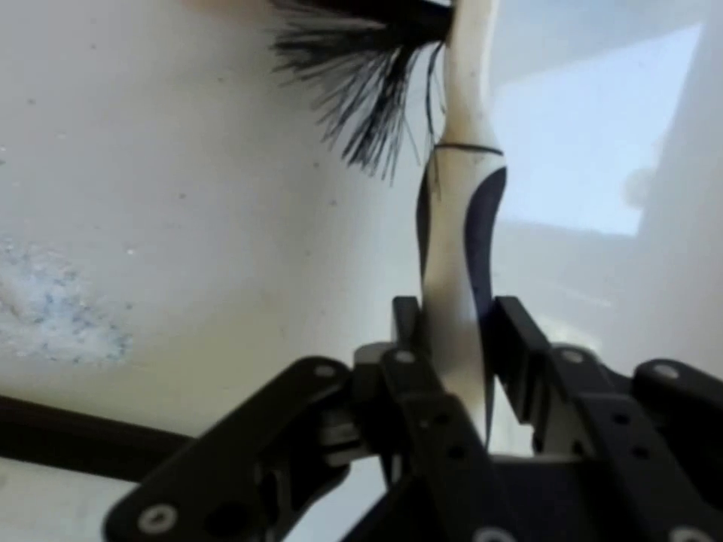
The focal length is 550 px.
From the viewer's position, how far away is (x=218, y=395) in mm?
201

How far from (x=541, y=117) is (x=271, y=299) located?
4.92 inches

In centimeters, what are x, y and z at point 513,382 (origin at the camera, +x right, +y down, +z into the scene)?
(3.9, 2.9, 14.3)

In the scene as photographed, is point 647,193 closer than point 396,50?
No

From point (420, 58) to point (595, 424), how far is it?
0.481ft

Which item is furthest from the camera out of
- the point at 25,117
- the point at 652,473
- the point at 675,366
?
the point at 25,117

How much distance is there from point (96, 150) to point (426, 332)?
0.390 ft

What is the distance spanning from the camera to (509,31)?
0.205 metres

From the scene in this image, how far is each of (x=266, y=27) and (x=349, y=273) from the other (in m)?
0.089

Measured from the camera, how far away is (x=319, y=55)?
0.618 ft

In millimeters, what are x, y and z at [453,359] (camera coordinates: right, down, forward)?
(25, 25, 154)

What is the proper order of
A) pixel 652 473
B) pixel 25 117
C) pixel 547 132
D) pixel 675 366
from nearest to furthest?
pixel 652 473 → pixel 675 366 → pixel 25 117 → pixel 547 132

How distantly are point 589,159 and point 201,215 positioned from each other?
15.4cm

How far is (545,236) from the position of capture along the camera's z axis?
22.7 cm

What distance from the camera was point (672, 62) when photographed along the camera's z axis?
22.9cm

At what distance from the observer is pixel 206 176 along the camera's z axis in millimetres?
186

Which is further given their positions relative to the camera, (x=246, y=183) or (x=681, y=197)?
(x=681, y=197)

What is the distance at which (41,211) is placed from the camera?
17.5 cm

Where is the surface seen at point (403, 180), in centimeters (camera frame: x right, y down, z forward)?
(1.5, -3.4, 20.4)

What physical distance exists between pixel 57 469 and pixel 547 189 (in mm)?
207

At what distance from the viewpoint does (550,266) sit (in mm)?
230

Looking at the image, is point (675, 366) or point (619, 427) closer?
point (619, 427)

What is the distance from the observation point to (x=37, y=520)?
7.38 inches
